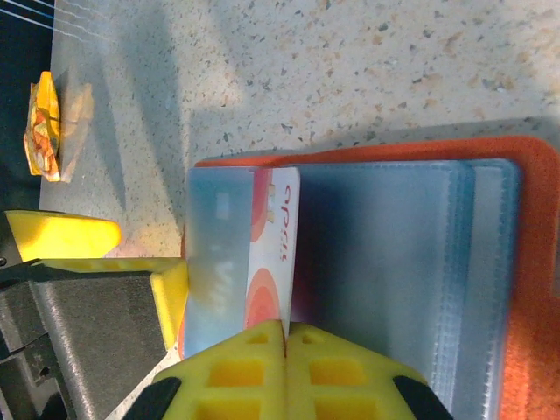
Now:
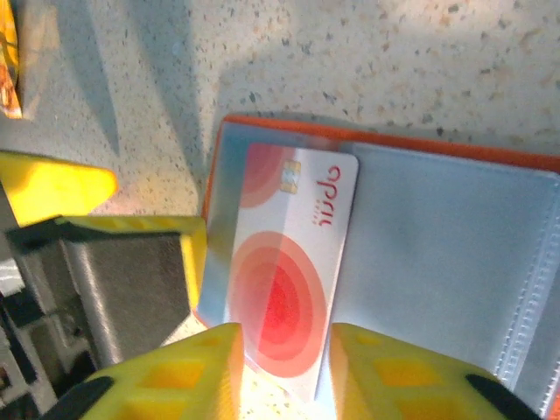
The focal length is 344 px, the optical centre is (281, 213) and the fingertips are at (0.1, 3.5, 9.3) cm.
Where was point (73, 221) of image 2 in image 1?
[46, 263]
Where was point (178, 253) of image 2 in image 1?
[148, 292]
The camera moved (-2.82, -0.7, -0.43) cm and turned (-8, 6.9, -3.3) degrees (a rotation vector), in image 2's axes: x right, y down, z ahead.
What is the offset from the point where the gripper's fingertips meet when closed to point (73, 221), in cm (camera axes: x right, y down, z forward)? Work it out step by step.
Same point in image 1: (46, 263)
Lens distortion: small
Without the rotation = (46, 263) rotated by (8, -6.9, 3.3) degrees = (-20, 201)
Disparity in x = -20 - 73 = -93 px
Pixels from centre = -20 - 281 = -301 px
Depth = (focal length * move right - pixels from centre * move ahead) / disparity = (344 * (-2.82) - (-301) * (-0.43)) / (-93) = (-970.08 - 129.43) / (-93) = -1099.51 / (-93) = 11.8 cm
Right of the camera = (x - centre x) * depth / focal length = (73 - 281) * 11.8 / 344 = -7.1 cm
Down from the camera = (y - centre y) * depth / focal length = (221 - 213) * 11.8 / 344 = 0.3 cm
From the fingertips = (right, down, depth) - fingertips = (-7.1, 0.3, 11.8) - (0.1, 3.5, 9.3) = (-7.2, -3.2, 2.5) cm
Between the fingers? no
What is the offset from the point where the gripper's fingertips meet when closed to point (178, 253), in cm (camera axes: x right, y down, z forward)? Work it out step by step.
Same point in image 1: (148, 292)
Lens distortion: small
Without the rotation = (148, 292) rotated by (8, -6.9, 3.3) degrees = (98, 236)
Disparity in x = 98 - 178 = -80 px
Pixels from centre = 98 - 281 = -183 px
Depth = (focal length * move right - pixels from centre * move ahead) / disparity = (344 * (-2.82) - (-183) * (-0.43)) / (-80) = (-970.08 - 78.69) / (-80) = -1048.77 / (-80) = 13.1 cm
Right of the camera = (x - centre x) * depth / focal length = (178 - 281) * 13.1 / 344 = -3.9 cm
Down from the camera = (y - centre y) * depth / focal length = (253 - 213) * 13.1 / 344 = 1.5 cm
From the fingertips = (right, down, depth) - fingertips = (-3.9, 1.5, 13.1) - (0.1, 3.5, 9.3) = (-4.0, -2.0, 3.8) cm
Between the fingers? no
